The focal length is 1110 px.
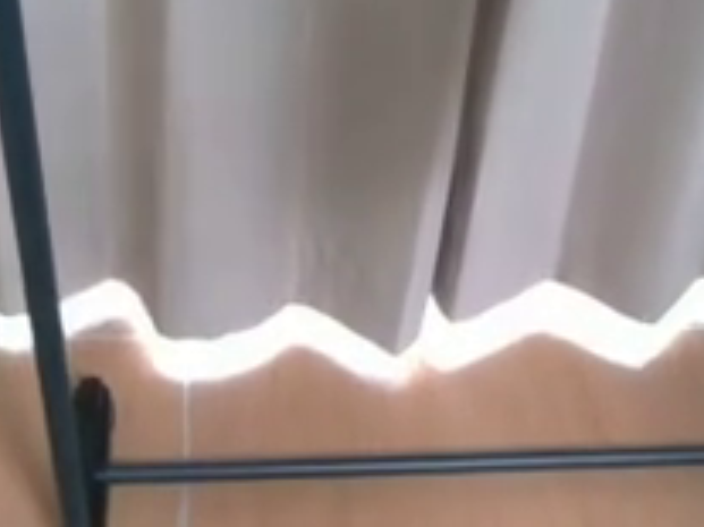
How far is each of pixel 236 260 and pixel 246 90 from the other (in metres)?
0.189

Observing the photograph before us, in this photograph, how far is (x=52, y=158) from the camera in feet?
3.414

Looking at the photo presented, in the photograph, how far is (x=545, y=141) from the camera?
1.067m

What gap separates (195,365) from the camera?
1163 millimetres

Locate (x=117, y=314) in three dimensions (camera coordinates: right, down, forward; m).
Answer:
(-0.250, 0.056, 1.180)

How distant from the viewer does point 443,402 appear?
44.95 inches

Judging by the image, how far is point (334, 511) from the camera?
1.019 m

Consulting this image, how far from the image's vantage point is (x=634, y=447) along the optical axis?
3.611 ft

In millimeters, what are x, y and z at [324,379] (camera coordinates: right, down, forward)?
(-28, 123, 1160)

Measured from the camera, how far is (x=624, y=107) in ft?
3.510

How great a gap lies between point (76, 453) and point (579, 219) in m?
0.576

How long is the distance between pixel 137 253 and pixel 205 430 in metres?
0.190

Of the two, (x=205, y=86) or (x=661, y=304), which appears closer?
(x=205, y=86)

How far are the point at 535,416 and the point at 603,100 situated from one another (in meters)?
0.318

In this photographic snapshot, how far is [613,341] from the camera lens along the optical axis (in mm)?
1235

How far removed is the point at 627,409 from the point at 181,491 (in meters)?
0.465

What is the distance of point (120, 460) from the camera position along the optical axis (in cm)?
105.7

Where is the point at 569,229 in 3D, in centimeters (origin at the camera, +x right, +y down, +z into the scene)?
(22.6, -3.3, 117.5)

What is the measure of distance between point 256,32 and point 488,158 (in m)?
0.242
